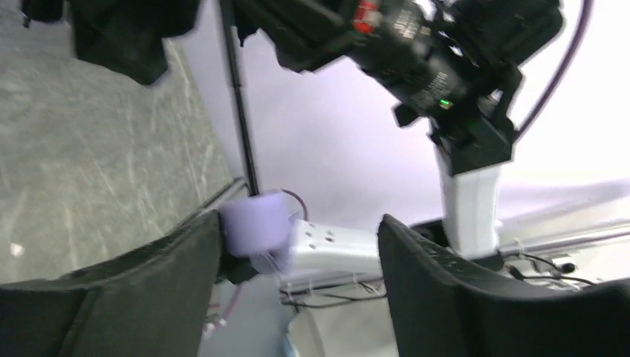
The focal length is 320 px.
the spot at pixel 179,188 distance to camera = 497 mm
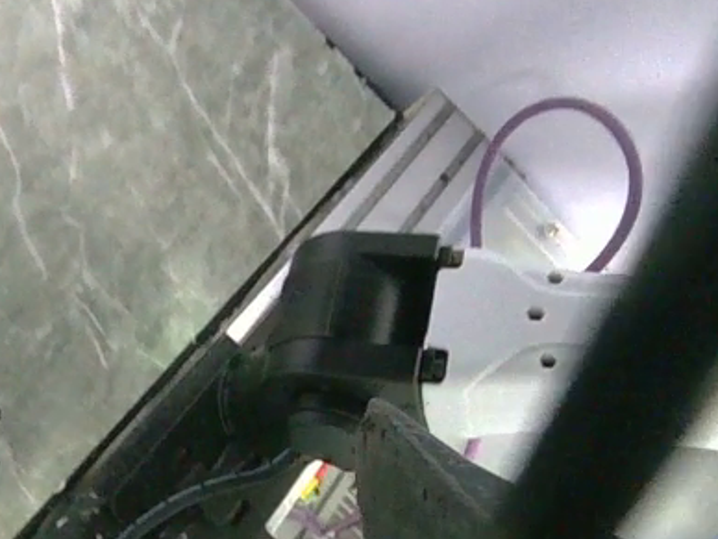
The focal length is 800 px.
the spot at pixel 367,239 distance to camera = 329 mm
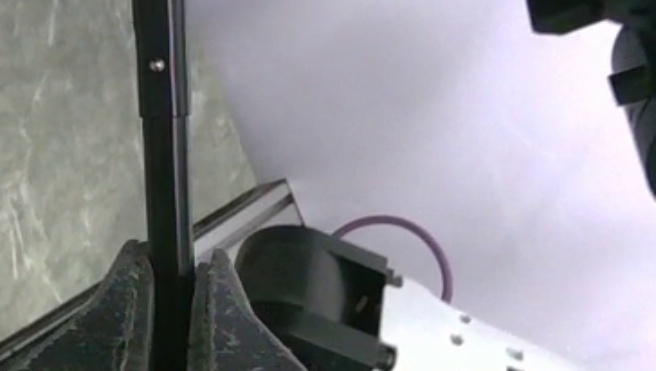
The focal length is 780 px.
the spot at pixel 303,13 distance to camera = 634 mm
